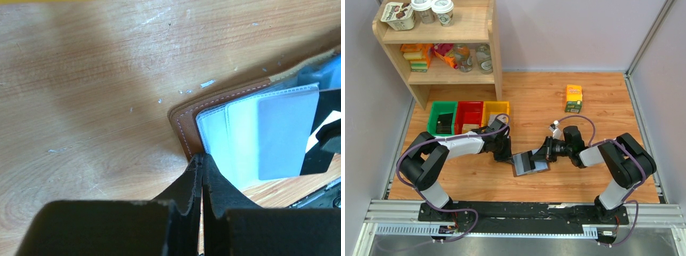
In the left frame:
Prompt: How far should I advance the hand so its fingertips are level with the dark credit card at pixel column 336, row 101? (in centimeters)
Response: approximately 1.8 centimeters

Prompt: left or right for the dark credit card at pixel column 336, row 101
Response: right

